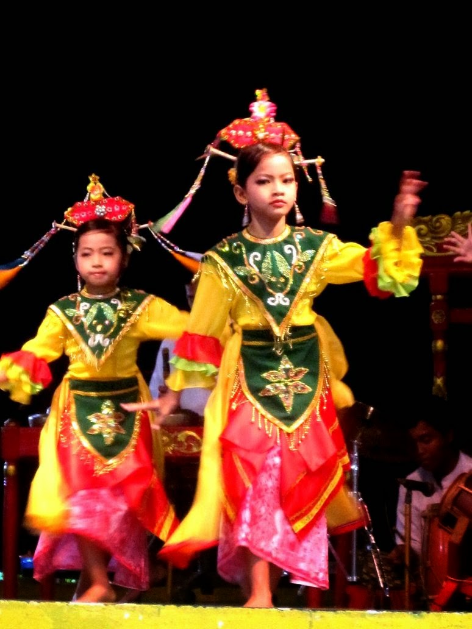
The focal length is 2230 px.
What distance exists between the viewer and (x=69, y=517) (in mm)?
6137

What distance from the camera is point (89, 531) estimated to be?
613 centimetres

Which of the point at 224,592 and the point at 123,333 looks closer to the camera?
the point at 123,333

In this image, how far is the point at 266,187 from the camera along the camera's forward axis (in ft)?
19.1

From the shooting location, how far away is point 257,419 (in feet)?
18.6

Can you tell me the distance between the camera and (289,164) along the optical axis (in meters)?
5.88

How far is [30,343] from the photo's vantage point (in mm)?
6535

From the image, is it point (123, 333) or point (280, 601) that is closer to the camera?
point (123, 333)

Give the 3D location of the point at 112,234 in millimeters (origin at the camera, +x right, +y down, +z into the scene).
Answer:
(-366, -238, 6617)

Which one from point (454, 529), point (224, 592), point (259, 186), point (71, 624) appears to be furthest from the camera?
point (224, 592)

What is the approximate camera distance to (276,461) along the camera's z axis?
559cm

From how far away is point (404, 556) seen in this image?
745 centimetres

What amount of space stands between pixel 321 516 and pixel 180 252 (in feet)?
5.47

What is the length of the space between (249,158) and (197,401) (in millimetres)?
2982

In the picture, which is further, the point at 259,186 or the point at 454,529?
the point at 454,529

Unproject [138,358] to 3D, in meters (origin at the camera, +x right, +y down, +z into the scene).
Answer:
(-0.45, 0.20, 10.15)

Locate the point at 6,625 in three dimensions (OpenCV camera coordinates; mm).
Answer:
(-505, 684, 4906)

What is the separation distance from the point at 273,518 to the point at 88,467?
3.03 ft

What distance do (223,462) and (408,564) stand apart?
1786mm

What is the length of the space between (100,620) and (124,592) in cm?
405

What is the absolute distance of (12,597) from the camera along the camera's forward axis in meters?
7.33

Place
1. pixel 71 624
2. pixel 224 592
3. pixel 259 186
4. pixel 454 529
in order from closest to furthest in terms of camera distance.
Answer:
pixel 71 624
pixel 259 186
pixel 454 529
pixel 224 592

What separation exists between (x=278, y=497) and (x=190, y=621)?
843 millimetres
